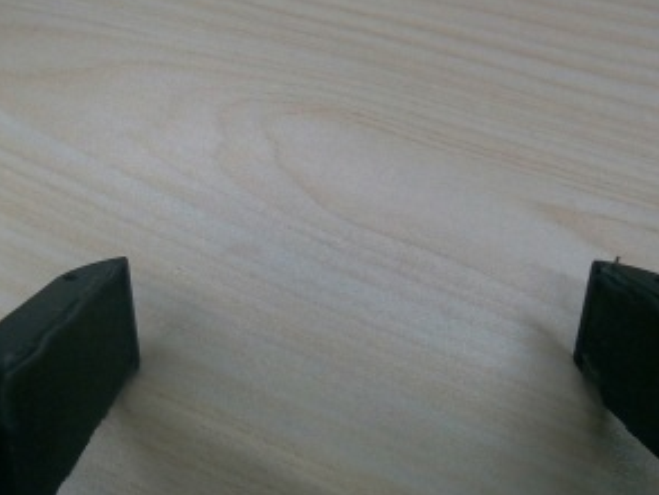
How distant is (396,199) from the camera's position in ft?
0.389

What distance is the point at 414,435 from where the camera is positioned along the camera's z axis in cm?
9.3

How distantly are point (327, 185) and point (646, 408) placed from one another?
77 millimetres

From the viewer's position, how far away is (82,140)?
124 millimetres

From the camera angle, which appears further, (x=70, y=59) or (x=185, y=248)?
(x=70, y=59)

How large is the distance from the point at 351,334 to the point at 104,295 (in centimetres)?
5.0

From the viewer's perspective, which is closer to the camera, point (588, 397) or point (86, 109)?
point (588, 397)

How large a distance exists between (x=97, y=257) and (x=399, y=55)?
99mm

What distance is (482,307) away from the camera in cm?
10.6

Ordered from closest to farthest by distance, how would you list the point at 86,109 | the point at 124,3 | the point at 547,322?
the point at 547,322
the point at 86,109
the point at 124,3

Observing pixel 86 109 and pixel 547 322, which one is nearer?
pixel 547 322

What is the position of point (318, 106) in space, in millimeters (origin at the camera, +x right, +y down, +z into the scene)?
(-3, -38, 132)

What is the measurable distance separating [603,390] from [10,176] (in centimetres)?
14.1

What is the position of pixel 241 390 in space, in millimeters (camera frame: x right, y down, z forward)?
(-17, 28, 96)

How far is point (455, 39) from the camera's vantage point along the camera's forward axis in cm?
14.5

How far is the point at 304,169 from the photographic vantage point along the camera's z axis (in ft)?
0.399

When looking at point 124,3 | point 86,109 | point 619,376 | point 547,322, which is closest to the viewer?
point 619,376

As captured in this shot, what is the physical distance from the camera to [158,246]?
0.363ft

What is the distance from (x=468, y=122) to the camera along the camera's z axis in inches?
5.13

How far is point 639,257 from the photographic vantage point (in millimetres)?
113

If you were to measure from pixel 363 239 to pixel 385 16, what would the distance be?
0.256 feet

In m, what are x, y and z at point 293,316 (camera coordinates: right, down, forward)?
(-0.008, 0.015, 0.104)

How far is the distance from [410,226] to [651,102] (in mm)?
80
